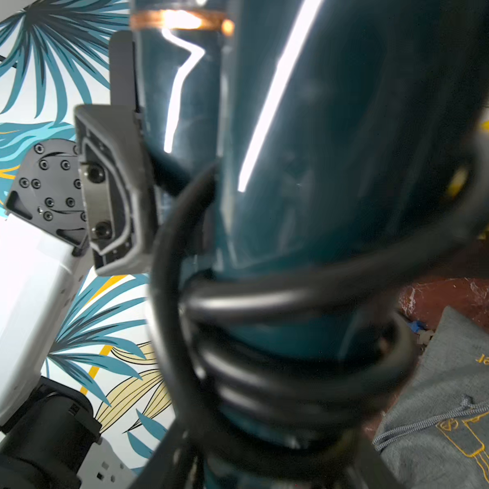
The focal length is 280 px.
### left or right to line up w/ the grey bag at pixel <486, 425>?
Right, no doubt.

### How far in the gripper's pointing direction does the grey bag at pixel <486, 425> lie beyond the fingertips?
Around 10.6 cm forward.

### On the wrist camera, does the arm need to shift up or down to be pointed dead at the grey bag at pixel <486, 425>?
It has to go down to point at the grey bag at pixel <486, 425>.

